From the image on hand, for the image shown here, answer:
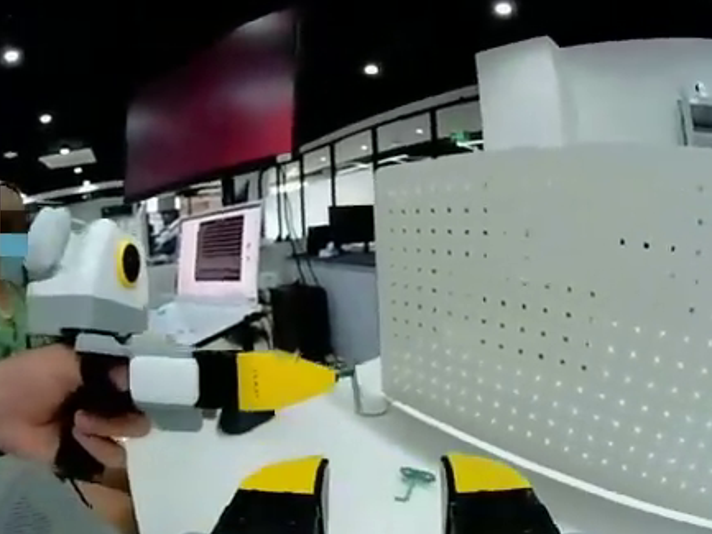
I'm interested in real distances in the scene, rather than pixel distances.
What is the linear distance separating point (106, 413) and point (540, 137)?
9.071 ft

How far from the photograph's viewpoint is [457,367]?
1.378 feet

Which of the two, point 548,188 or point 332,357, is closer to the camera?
point 548,188

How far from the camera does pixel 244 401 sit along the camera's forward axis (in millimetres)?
139

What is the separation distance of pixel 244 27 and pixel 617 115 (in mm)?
2585

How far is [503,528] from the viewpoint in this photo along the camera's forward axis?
5.6cm

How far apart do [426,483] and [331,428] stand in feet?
0.596

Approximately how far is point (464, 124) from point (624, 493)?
389.6 cm

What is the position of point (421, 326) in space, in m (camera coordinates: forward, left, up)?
(0.467, -0.090, -0.081)

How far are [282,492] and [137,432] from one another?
0.445 feet

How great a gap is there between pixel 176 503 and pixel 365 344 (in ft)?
7.178

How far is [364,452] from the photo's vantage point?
1.361 ft

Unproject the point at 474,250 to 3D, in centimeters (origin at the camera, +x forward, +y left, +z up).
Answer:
(38.2, -13.5, 2.0)

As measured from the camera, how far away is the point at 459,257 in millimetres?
401

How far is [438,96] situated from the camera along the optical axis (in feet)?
12.136

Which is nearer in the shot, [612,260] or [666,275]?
[666,275]

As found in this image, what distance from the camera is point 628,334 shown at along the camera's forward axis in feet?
0.798

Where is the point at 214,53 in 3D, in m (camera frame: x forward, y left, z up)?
(0.638, 0.330, 0.492)

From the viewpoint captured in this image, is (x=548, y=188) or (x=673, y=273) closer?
(x=673, y=273)

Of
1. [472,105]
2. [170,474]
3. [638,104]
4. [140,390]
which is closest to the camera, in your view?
[140,390]

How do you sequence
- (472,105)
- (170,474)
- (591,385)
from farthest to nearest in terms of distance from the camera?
(472,105), (170,474), (591,385)

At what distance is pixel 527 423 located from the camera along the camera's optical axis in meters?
0.340

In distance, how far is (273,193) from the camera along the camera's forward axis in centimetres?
618.9
